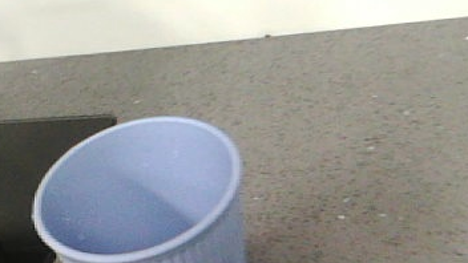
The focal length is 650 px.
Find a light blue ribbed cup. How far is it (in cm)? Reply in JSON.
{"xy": [138, 207], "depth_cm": 29.9}
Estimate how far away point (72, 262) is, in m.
0.232
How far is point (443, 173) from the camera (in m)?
0.366
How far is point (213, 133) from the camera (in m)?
0.264
